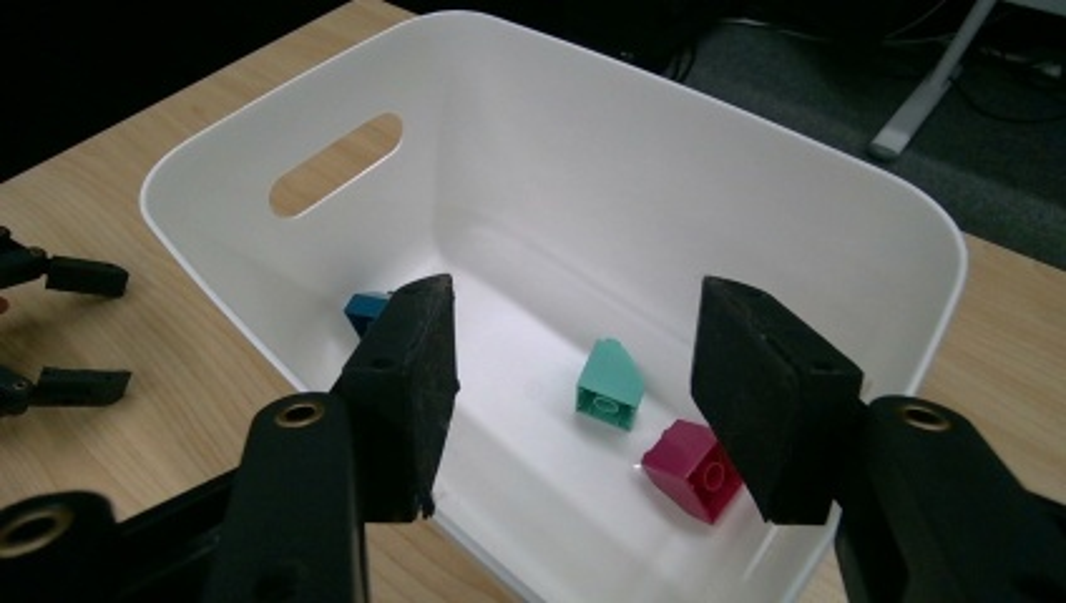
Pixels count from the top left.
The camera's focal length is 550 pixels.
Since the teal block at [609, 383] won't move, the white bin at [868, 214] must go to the left in the image to meet it.
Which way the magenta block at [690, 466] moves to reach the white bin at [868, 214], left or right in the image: right.
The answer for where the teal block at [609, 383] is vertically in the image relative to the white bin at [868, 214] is down.
